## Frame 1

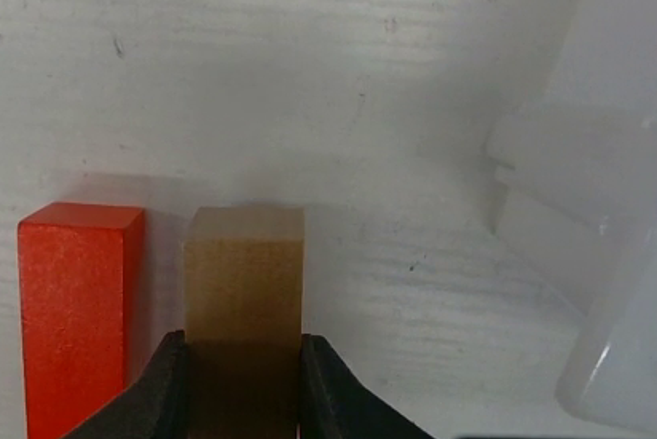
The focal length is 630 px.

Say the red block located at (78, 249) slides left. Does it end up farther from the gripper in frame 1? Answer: yes
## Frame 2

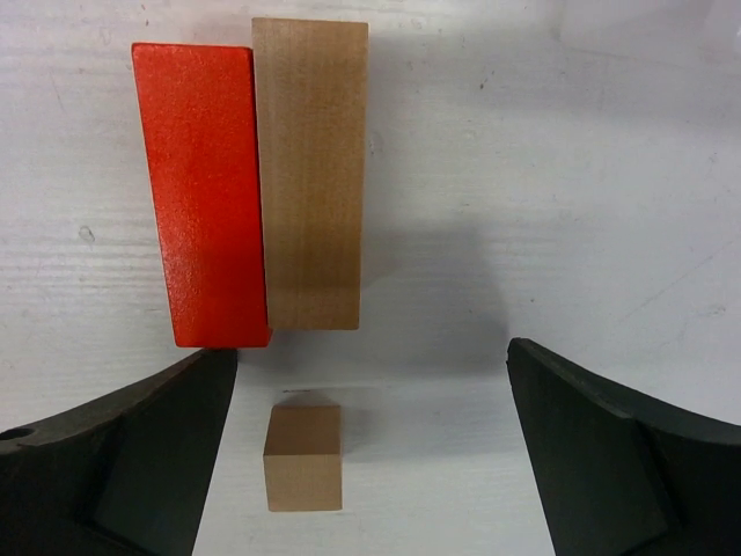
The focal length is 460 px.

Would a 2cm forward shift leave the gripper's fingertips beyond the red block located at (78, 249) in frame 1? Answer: yes
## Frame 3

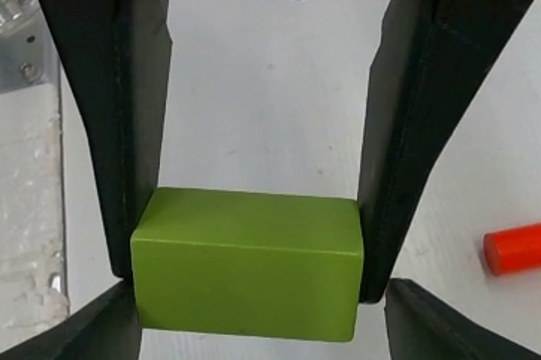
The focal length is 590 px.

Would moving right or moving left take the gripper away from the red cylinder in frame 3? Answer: left
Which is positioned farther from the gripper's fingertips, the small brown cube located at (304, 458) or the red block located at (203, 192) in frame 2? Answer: the red block
